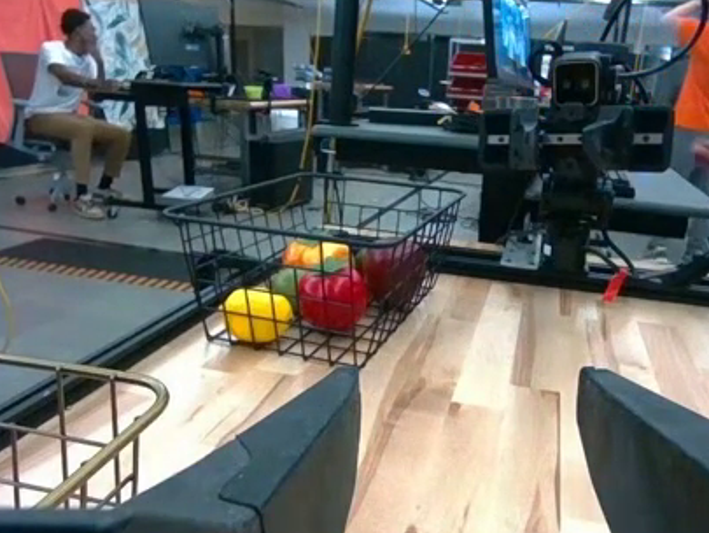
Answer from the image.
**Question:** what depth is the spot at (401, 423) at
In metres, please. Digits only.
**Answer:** 0.426

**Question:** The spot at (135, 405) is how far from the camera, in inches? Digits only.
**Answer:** 17.8

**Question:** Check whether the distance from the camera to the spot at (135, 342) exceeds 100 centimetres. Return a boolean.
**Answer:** false

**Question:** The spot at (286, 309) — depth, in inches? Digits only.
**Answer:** 21.5

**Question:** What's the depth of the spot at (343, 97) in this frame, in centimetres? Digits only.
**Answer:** 117.9

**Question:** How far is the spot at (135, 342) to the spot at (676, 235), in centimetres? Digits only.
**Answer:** 92.4

